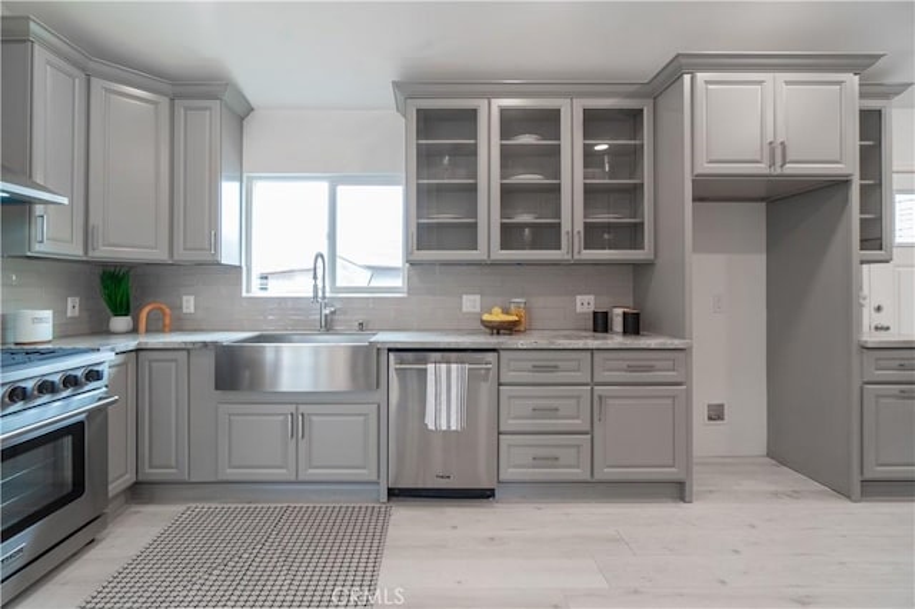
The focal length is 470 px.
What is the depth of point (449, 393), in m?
2.557
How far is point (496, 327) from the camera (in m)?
2.920
